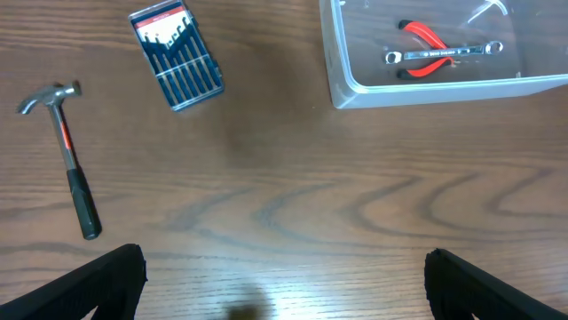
The hammer, left of the hand or right of it? left
How far ahead along the tool axis is the hammer from the TCP? 263mm
Looking at the image, how far left or right of the fingertips is the dark rounded handle? 218mm left
Should you shift left or right to be lined up with the blue drill-bit case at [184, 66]? left
